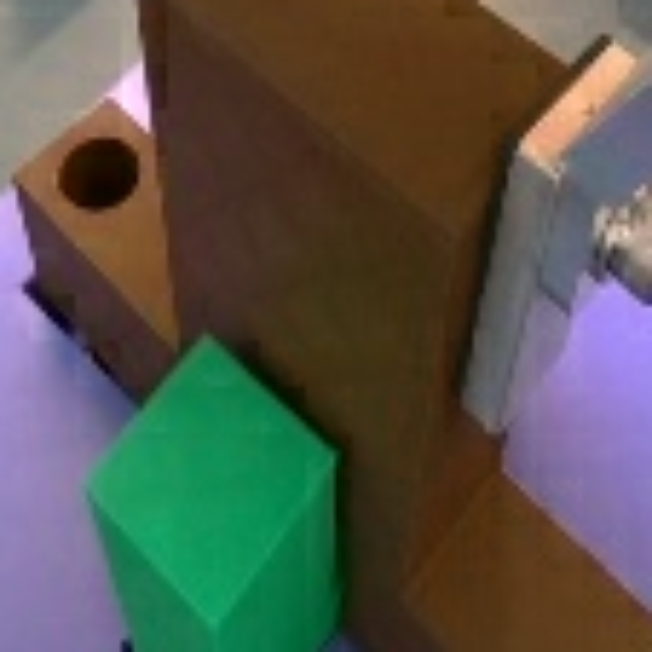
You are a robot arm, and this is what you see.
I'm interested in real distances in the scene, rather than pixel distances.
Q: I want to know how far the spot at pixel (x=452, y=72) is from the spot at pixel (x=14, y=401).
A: ~13.4 cm
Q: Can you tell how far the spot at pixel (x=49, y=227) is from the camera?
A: ~22.5 cm
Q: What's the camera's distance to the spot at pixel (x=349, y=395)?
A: ~15.1 cm
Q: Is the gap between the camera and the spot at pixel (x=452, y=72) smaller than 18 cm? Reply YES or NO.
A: YES
